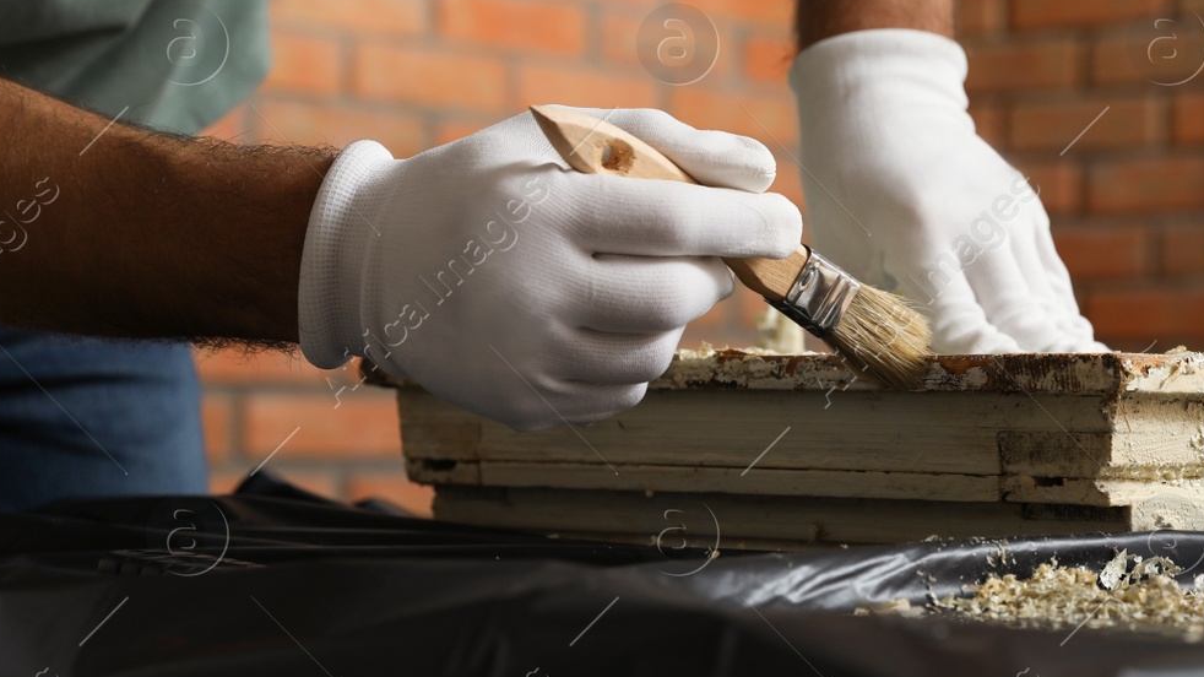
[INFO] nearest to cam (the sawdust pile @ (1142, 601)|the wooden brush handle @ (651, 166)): The sawdust pile
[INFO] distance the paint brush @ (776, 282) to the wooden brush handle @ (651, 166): 5.7 cm
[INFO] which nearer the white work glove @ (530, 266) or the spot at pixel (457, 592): The spot at pixel (457, 592)
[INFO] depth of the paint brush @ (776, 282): 75.2 cm
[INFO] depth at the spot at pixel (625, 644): 53.7 cm
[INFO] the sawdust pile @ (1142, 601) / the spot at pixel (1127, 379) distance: 10.9 cm
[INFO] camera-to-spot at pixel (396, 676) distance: 56.2 cm
